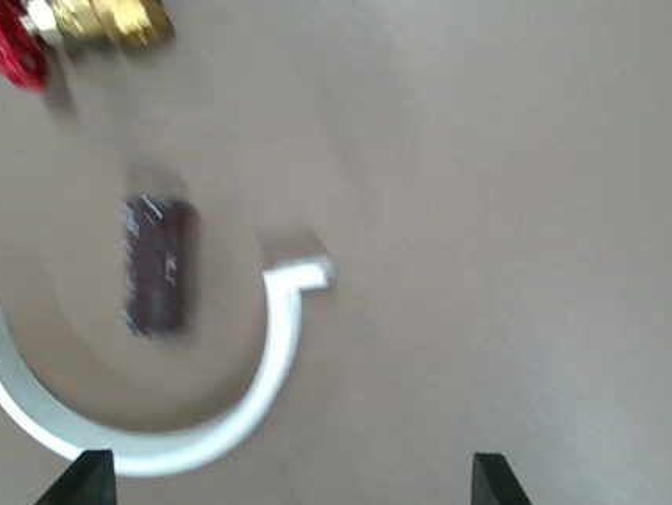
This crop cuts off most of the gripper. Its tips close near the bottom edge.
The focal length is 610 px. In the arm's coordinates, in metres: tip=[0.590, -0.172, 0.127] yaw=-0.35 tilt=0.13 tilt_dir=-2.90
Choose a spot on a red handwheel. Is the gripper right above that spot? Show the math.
Red handwheel: at (27, 58)
Where the gripper would land: (340, 341)
Gap right in the picture: about -0.131 m
Gap up in the picture: about 0.133 m
Picture right, in the arm's axes = (cos(yaw), sin(yaw)) = (cos(-0.35), sin(-0.35)) = (0.939, -0.343)
Picture up, in the arm's axes = (-sin(yaw), cos(yaw)) = (0.343, 0.939)
Move = gap right * picture right + gap up * picture up = -0.131 * (0.939, -0.343) + 0.133 * (0.343, 0.939) = (-0.077, 0.170) m
Goal = tip + move = (0.590, -0.172) + (-0.077, 0.170) = (0.513, -0.002) m
Length of the move = sqrt((-0.077)^2 + 0.170^2) = 0.187 m
Lined up (within 0.02 m)? 0.187 >= 0.02, so no
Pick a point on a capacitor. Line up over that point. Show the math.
Capacitor: at (157, 265)
Where the gripper would land: (340, 341)
Gap right in the picture: about -0.081 m
Gap up in the picture: about 0.042 m
Picture right, in the arm's axes = (cos(yaw), sin(yaw)) = (cos(-0.35), sin(-0.35)) = (0.939, -0.343)
Picture up, in the arm's axes = (-sin(yaw), cos(yaw)) = (0.343, 0.939)
Move = gap right * picture right + gap up * picture up = -0.081 * (0.939, -0.343) + 0.042 * (0.343, 0.939) = (-0.062, 0.067) m
Goal = tip + move = (0.590, -0.172) + (-0.062, 0.067) = (0.528, -0.105) m
Length of the move = sqrt((-0.062)^2 + 0.067^2) = 0.091 m
Lined up before moving (within 0.02 m)? 0.091 >= 0.02, so no
